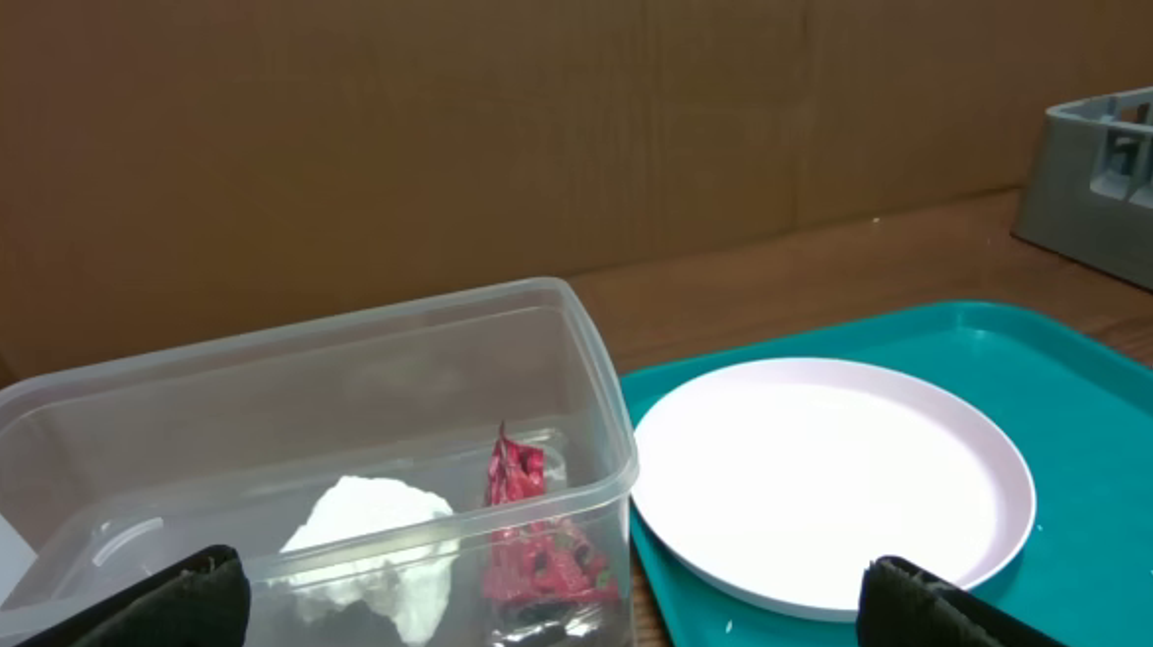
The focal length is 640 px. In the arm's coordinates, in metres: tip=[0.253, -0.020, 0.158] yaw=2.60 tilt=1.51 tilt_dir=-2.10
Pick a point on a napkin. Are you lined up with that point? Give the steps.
Napkin: at (382, 541)
Going straight down, the gripper lands: below the picture
Error right in the picture ≈ -0.063 m
Error up in the picture ≈ 0.079 m
Picture right, in the arm's axes = (cos(yaw), sin(yaw)) = (cos(2.60), sin(2.60)) = (-0.857, 0.516)
Picture up, in the arm's axes = (-sin(yaw), cos(yaw)) = (-0.516, -0.857)
Move = error right * picture right + error up * picture up = -0.063 * (-0.857, 0.516) + 0.079 * (-0.516, -0.857) = (0.013, -0.100) m
Target = tip + move = (0.253, -0.020) + (0.013, -0.100) = (0.266, -0.120) m
Length of the move = sqrt(0.013^2 + (-0.100)^2) = 0.101 m
Lined up (within 0.02 m)? 0.101 >= 0.02, so no
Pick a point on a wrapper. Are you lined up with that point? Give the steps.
Wrapper: at (532, 535)
Going straight down, the gripper lands: below the picture
Error right in the picture ≈ -0.017 m
Error up in the picture ≈ 0.084 m
Picture right, in the arm's axes = (cos(yaw), sin(yaw)) = (cos(2.60), sin(2.60)) = (-0.857, 0.516)
Picture up, in the arm's axes = (-sin(yaw), cos(yaw)) = (-0.516, -0.857)
Move = error right * picture right + error up * picture up = -0.017 * (-0.857, 0.516) + 0.084 * (-0.516, -0.857) = (-0.029, -0.081) m
Target = tip + move = (0.253, -0.020) + (-0.029, -0.081) = (0.224, -0.101) m
Length of the move = sqrt((-0.029)^2 + (-0.081)^2) = 0.086 m
Lined up (within 0.02 m)? 0.086 >= 0.02, so no
